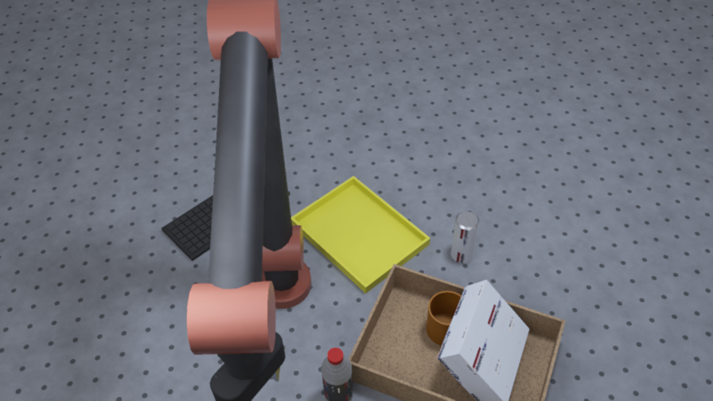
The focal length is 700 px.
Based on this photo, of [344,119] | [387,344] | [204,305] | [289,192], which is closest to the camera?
[204,305]

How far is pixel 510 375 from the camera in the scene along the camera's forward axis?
136.7 centimetres

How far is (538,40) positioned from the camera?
2.19 meters

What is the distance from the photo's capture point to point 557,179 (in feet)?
5.90

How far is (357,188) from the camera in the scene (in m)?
1.79

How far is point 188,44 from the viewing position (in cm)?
220.5

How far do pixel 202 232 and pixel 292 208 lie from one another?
0.23 m

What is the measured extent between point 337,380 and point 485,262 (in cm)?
50.0

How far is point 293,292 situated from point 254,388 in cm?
50.1

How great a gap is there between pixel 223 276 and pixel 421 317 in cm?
68.7

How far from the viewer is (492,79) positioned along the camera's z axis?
2063 millimetres

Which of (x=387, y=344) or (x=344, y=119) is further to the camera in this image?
(x=344, y=119)

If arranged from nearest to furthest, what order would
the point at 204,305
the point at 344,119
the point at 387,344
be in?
the point at 204,305
the point at 387,344
the point at 344,119

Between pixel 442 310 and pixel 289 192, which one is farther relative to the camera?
pixel 289 192

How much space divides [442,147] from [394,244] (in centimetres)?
35.9

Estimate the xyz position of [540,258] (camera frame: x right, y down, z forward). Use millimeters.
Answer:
(433, 136, 1635)

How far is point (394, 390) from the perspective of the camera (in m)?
1.39

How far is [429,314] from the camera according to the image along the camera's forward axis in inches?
56.93

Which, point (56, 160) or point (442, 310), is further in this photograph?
point (56, 160)

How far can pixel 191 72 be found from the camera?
2113 mm

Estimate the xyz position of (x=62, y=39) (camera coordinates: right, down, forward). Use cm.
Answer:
(-94.5, -51.8, 223.8)

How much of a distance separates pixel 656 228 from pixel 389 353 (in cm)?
73.6

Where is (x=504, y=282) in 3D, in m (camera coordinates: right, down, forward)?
(0.338, 0.187, 1.593)
